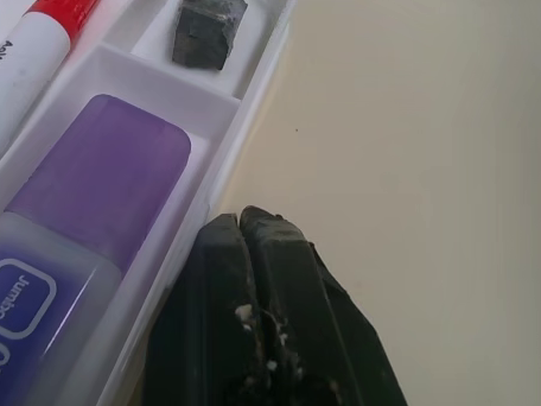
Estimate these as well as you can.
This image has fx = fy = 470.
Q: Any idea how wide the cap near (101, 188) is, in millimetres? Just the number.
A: 25
